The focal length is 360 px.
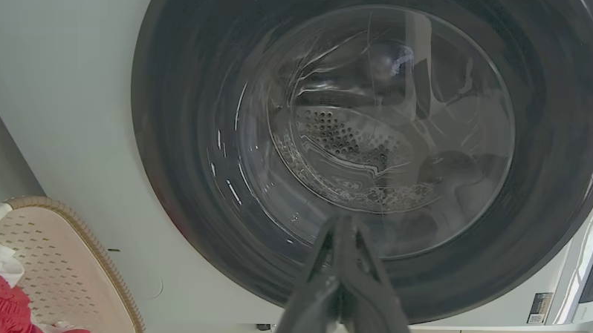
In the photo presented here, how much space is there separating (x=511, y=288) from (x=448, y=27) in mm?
307

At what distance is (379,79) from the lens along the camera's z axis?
1.292ft

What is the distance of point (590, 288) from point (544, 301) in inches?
3.99

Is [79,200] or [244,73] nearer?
[244,73]

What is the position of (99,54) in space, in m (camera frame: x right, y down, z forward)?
(-0.191, -0.108, 0.390)

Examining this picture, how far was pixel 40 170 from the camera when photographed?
469 mm

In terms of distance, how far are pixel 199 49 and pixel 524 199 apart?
0.356 meters

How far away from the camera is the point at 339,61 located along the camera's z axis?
0.390m

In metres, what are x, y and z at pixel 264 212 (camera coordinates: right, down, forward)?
(-0.040, 0.059, 0.461)

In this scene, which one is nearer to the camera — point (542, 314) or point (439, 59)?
point (439, 59)

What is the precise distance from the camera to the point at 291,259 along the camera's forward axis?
18.37 inches

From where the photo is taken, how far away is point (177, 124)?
385 millimetres

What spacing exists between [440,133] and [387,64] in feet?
0.310

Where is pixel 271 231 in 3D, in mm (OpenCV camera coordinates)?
(-32, 83, 464)

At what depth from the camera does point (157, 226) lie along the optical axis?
0.475 meters

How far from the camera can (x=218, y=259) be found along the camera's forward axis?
0.451 m

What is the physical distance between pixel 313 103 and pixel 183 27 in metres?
0.152

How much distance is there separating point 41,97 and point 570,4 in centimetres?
50.9

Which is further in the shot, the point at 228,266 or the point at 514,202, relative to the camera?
the point at 228,266

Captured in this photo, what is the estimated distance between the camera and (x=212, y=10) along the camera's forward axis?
33.9cm

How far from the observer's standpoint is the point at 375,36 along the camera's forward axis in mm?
355
